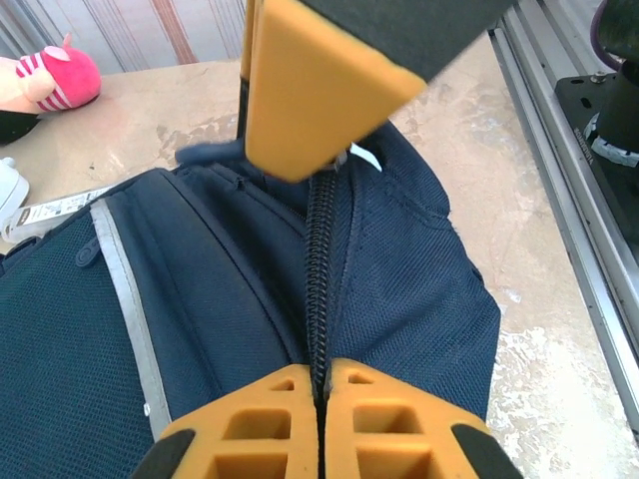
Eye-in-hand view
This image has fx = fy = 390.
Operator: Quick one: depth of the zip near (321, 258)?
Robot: 9.8 centimeters
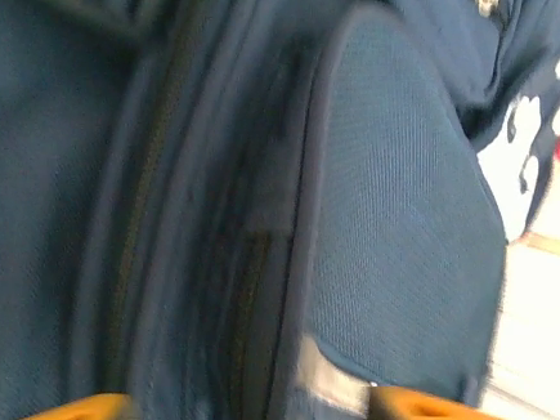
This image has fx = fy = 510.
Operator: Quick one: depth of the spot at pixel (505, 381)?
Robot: 74.0 centimeters
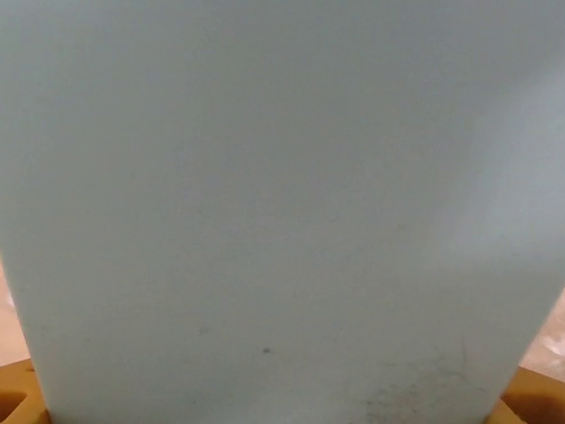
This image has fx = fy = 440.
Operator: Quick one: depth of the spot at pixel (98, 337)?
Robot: 5.5 centimeters
